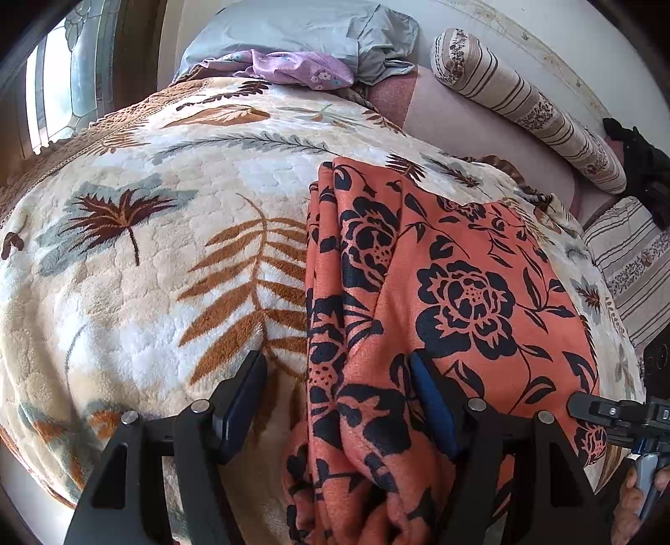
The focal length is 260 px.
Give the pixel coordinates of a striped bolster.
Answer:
(523, 105)

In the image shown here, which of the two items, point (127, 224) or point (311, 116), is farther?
point (311, 116)

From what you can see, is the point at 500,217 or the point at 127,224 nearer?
the point at 127,224

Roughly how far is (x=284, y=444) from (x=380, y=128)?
544 mm

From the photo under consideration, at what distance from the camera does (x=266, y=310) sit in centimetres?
13.0

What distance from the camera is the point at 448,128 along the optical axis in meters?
0.49

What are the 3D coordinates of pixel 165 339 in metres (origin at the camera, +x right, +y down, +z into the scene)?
(-0.082, 0.025, 0.103)

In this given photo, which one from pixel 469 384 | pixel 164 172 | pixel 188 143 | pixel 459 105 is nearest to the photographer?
pixel 469 384

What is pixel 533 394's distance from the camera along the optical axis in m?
0.10

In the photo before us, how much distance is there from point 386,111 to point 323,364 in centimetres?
61.9

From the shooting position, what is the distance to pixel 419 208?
0.556 ft

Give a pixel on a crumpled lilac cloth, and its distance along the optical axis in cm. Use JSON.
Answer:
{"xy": [302, 69], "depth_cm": 37.5}

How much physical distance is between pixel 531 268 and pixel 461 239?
7.6 cm

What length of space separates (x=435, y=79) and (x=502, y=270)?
23.45 inches

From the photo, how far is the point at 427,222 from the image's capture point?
0.16 meters

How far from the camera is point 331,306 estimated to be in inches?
4.30

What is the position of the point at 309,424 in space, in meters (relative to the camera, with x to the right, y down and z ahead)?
(-0.009, 0.047, 0.081)

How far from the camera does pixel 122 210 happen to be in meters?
0.15

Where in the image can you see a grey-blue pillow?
(302,29)

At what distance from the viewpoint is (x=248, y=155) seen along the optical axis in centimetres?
24.4
